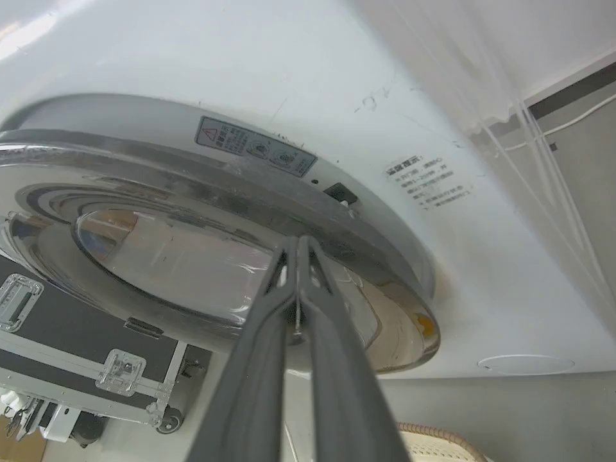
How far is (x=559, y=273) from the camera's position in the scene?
0.768 feet

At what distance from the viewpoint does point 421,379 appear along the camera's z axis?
60.4 cm

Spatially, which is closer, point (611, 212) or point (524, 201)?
point (524, 201)

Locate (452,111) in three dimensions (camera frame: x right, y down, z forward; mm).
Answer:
(68, -57, 150)

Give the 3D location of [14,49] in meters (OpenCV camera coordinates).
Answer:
(-0.165, -0.102, 0.159)

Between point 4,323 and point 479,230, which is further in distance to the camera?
point 4,323

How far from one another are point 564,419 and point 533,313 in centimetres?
28.6

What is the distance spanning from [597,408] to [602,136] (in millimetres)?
483

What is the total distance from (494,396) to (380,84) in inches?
22.22

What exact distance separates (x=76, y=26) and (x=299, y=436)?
0.845 metres

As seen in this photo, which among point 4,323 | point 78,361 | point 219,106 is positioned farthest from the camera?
point 78,361

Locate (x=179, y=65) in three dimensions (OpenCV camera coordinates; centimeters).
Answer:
(-6.5, -8.4, 15.3)

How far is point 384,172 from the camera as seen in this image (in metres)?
0.187

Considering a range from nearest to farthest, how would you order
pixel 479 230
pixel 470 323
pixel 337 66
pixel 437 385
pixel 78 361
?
pixel 337 66
pixel 479 230
pixel 470 323
pixel 437 385
pixel 78 361

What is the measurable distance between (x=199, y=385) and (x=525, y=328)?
3.972ft

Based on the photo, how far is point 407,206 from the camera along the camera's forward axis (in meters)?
0.206

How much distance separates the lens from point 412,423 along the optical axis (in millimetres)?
578

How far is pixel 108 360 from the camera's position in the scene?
0.912 metres

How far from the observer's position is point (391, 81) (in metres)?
0.142

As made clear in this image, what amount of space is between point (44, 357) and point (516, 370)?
41.80 inches

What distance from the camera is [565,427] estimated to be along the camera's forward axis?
0.437 meters

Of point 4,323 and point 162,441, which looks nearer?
point 4,323

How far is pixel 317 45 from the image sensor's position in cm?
13.5
